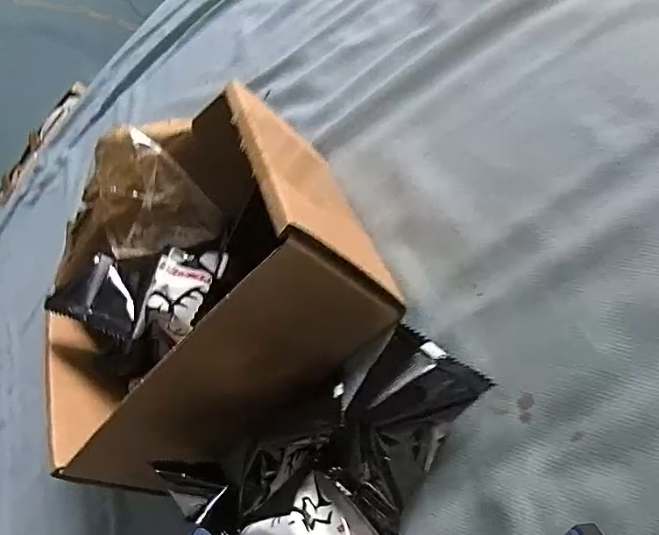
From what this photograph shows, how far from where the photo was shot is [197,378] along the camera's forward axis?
0.713 feet

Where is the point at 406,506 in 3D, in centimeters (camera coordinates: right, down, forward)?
(3.0, 9.4, 19.6)

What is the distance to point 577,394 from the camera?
170 mm

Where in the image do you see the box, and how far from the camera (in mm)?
(230, 356), 215 mm

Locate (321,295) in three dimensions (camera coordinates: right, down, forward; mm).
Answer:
(-3, 11, 209)

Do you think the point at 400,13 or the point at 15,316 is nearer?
the point at 400,13

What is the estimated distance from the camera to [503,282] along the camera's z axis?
0.685 ft

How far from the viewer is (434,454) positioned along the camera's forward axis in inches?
7.75

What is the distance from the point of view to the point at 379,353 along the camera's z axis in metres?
0.23

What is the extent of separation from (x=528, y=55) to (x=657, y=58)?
0.07 meters

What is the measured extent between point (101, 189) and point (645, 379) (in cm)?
28.8

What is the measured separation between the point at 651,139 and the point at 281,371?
188 millimetres

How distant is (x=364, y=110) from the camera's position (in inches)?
12.50

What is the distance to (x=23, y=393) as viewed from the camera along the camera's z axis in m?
0.49

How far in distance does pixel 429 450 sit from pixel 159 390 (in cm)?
11.3

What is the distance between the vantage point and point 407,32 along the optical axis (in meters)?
0.33

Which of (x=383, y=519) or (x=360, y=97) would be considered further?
(x=360, y=97)

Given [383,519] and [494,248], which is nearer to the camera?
[383,519]
